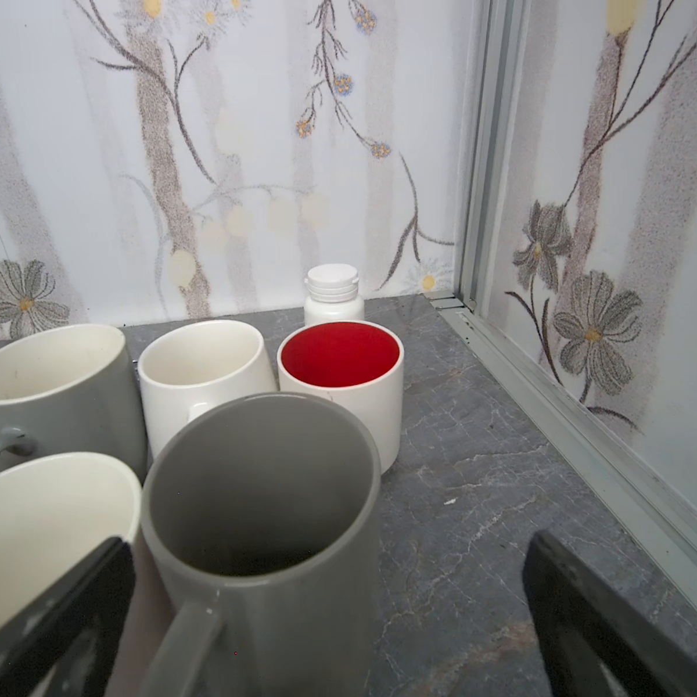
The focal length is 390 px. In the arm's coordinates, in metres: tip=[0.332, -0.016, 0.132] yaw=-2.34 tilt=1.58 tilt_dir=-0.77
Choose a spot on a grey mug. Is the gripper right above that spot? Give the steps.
Grey mug: at (262, 482)
Going straight down, the gripper lands: below the image
Offset right in the image ≈ -0.031 m
Offset up in the image ≈ 0.073 m
Image right, in the arm's axes = (cos(yaw), sin(yaw)) = (cos(-2.34), sin(-2.34)) = (-0.696, -0.718)
Image up, in the arm's axes = (-sin(yaw), cos(yaw)) = (0.718, -0.696)
Move = offset right · image right + offset up · image up = -0.031 · (-0.696, -0.718) + 0.073 · (0.718, -0.696) = (0.074, -0.029) m
Goal = tip + move = (0.332, -0.016) + (0.074, -0.029) = (0.406, -0.045) m
Length of the move = √(0.074² + (-0.029)²) = 0.079 m
Lined up (within 0.02 m)? 0.079 ≥ 0.02, so no
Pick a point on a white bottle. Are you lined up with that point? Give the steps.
White bottle: at (333, 295)
Going straight down, the gripper lands: below the image
Offset right in the image ≈ 0.009 m
Offset up in the image ≈ 0.219 m
Image right, in the arm's axes = (cos(yaw), sin(yaw)) = (cos(-2.34), sin(-2.34)) = (-0.696, -0.718)
Image up, in the arm's axes = (-sin(yaw), cos(yaw)) = (0.718, -0.696)
Move = offset right · image right + offset up · image up = 0.009 · (-0.696, -0.718) + 0.219 · (0.718, -0.696) = (0.151, -0.159) m
Goal = tip + move = (0.332, -0.016) + (0.151, -0.159) = (0.483, -0.175) m
Length of the move = √(0.151² + (-0.159)²) = 0.219 m
Lined up (within 0.02 m)? 0.219 ≥ 0.02, so no
